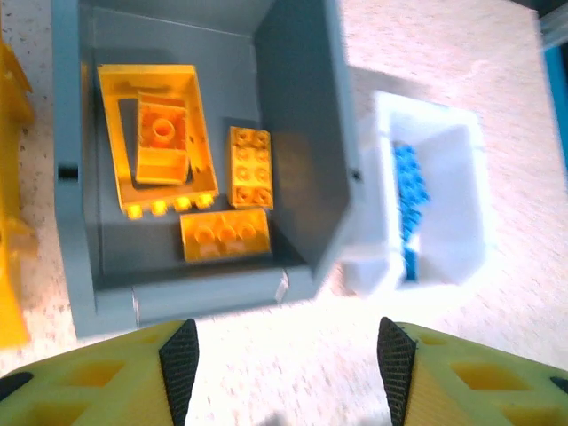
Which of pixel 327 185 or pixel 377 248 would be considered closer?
pixel 327 185

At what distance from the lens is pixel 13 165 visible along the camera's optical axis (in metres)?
0.209

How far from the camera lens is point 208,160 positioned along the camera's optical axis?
0.245 meters

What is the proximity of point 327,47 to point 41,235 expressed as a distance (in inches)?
8.68

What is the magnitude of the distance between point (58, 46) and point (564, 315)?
0.604 m

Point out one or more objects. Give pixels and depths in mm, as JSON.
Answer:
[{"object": "orange brick", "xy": [162, 140], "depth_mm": 227}, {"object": "white bin", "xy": [453, 257], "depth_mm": 329}, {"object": "dark grey bin", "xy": [302, 106], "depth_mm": 242}]

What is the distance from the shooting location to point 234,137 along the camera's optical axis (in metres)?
0.274

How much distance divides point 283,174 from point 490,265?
198 mm

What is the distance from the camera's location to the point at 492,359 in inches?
2.67

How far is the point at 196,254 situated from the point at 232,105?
13.4 cm

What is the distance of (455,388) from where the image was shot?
2.29 inches

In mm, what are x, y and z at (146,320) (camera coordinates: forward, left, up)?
(202, 80, -64)

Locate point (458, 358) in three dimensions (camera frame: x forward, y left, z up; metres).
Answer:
(0.068, -0.034, -0.029)

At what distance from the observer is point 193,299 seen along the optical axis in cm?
20.6

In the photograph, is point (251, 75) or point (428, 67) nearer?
point (251, 75)

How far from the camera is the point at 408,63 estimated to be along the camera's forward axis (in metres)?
0.406

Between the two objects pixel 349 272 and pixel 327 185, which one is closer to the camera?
pixel 327 185

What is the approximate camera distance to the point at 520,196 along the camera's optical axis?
1.512 ft
